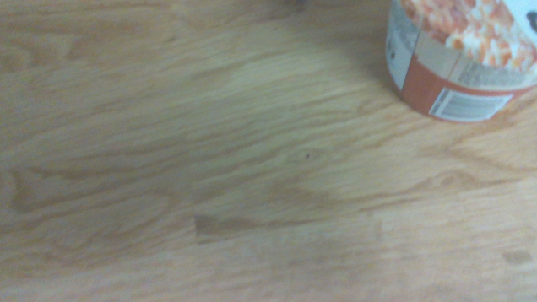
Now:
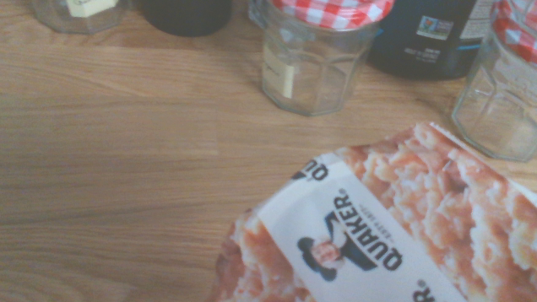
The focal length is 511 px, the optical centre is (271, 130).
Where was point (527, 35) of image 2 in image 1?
out of view
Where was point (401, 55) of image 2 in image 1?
out of view
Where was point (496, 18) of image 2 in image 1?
out of view
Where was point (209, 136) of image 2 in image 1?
out of view
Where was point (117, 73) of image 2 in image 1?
out of view
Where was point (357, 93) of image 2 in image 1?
out of view
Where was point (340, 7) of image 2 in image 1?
out of view
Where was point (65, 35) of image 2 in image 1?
out of view
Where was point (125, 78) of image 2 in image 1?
out of view
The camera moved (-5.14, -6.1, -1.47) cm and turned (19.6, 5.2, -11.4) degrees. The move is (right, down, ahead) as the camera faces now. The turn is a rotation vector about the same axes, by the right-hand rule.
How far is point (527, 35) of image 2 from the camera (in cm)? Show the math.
In image 1: out of view, so can't triangulate
Depth by eye ≈ 29.5 cm
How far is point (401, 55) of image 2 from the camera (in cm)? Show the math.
In image 1: out of view, so can't triangulate
Depth by eye ≈ 39.3 cm
